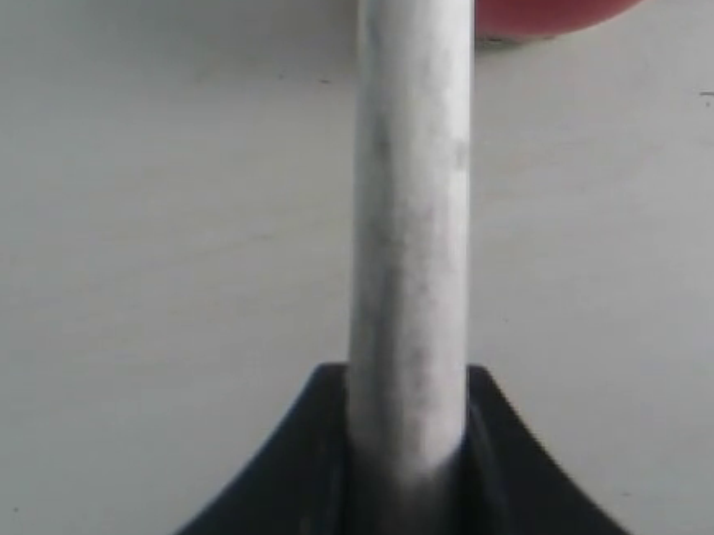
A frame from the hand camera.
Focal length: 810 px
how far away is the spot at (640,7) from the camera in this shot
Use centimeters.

33.0

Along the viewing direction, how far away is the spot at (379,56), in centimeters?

9.1

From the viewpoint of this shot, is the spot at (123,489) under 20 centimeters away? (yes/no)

No.

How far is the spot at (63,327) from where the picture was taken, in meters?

0.308

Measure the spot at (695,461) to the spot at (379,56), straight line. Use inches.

11.0

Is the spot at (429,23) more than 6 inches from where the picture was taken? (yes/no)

No.

